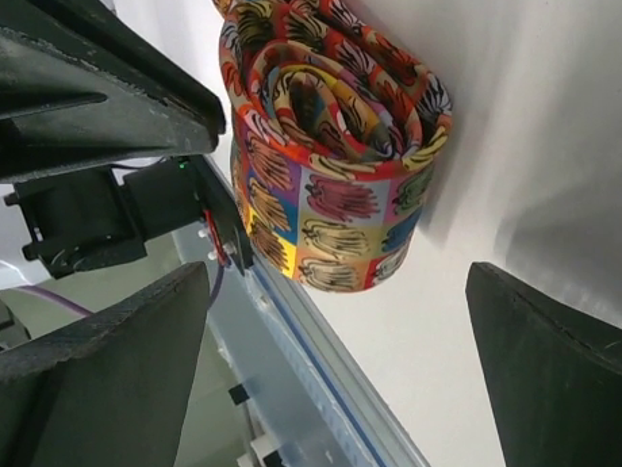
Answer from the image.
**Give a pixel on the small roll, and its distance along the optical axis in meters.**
<333, 149>, 0.149 meters

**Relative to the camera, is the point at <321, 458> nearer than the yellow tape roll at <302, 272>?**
I can't answer that: there isn't a yellow tape roll in the photo.

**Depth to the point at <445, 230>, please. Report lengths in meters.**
0.176 meters.

